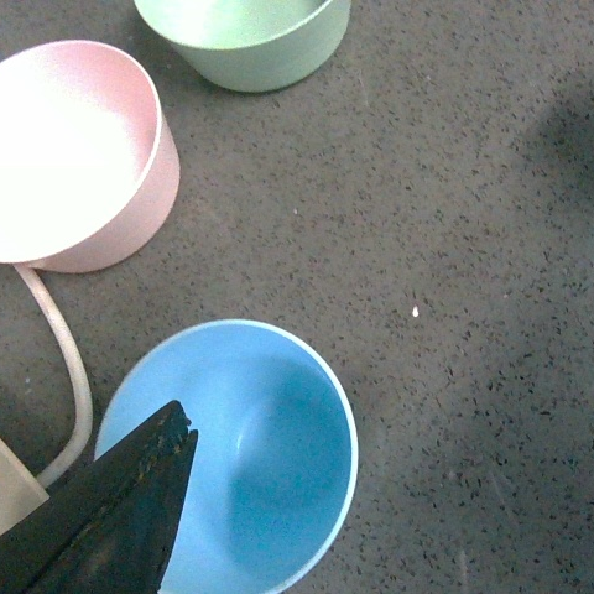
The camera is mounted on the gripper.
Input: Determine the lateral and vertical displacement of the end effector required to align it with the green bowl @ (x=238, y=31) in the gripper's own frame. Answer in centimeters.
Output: left: 6.8 cm and up: 6.4 cm
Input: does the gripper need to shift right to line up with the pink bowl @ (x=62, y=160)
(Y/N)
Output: N
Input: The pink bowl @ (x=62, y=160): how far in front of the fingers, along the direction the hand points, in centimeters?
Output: 20.3 cm
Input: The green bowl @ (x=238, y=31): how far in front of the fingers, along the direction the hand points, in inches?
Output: 9.8 in
